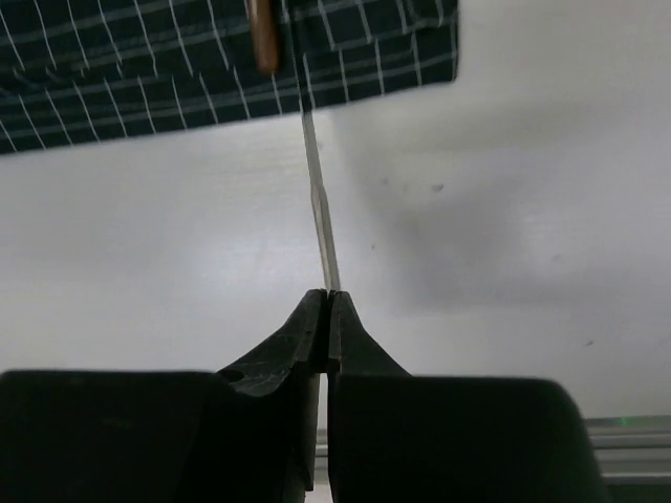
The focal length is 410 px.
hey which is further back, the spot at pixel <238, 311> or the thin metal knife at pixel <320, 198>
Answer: the spot at pixel <238, 311>
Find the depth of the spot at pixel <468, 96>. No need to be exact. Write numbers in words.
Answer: nineteen centimetres
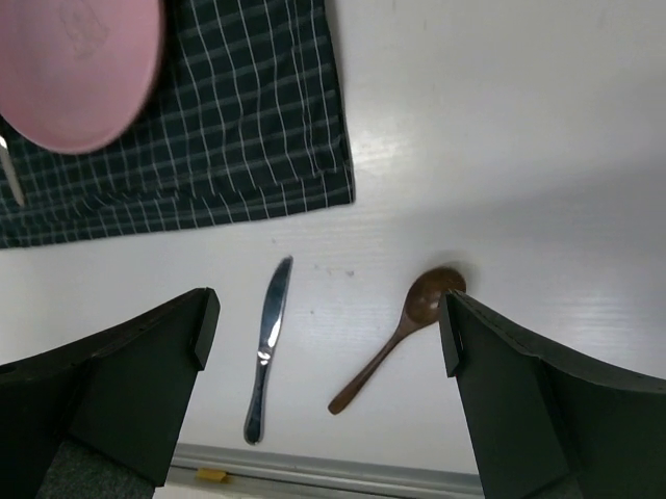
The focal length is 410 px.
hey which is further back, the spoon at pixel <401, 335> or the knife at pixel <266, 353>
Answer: the knife
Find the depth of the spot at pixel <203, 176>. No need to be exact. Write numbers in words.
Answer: thirty-one centimetres
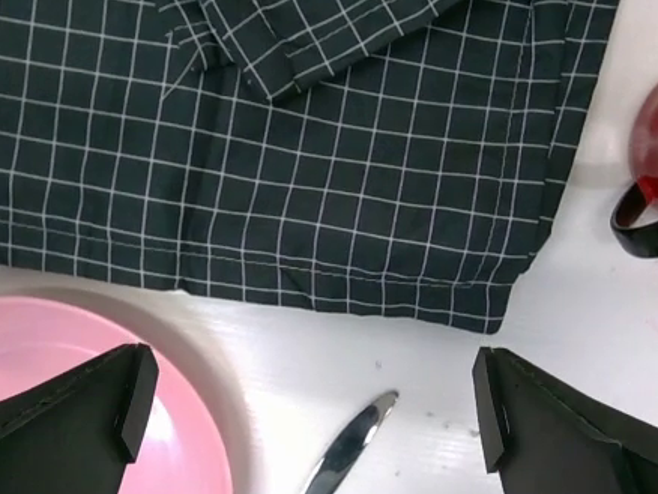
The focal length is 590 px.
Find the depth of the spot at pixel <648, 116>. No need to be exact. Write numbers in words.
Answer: twenty-seven centimetres
